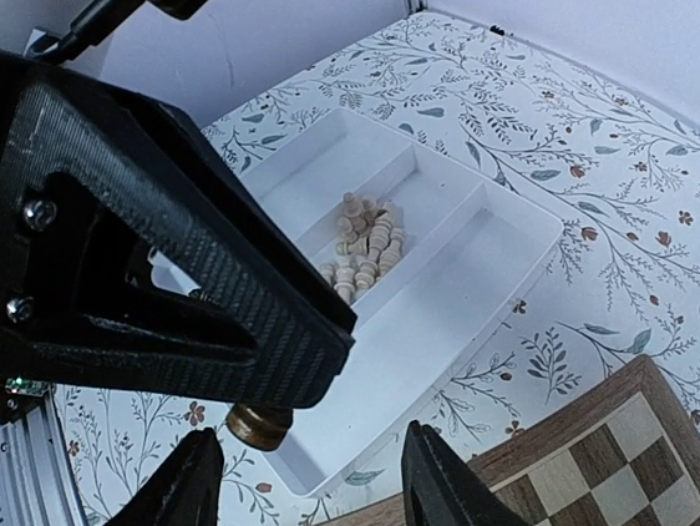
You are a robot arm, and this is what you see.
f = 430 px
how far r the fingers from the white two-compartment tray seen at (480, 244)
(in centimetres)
27.3
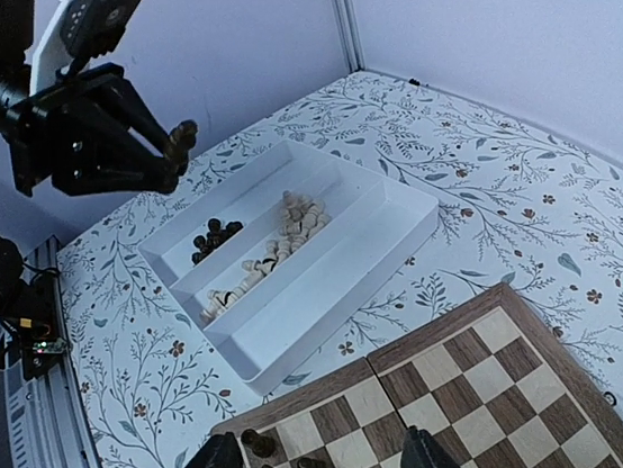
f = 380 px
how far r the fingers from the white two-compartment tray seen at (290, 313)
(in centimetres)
28.3
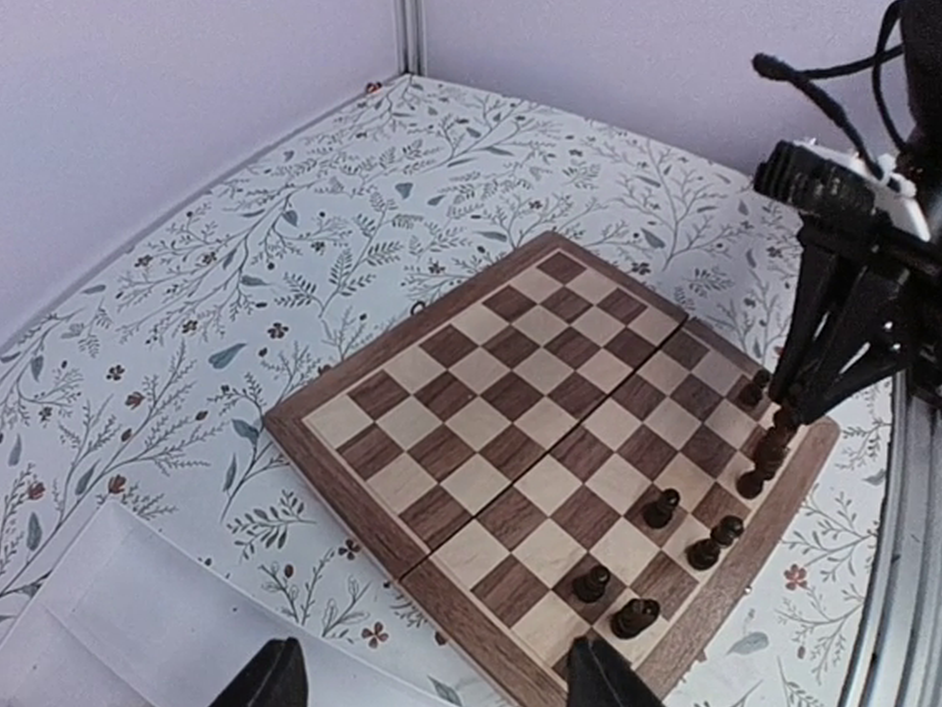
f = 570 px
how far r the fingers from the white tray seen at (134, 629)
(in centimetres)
28.1
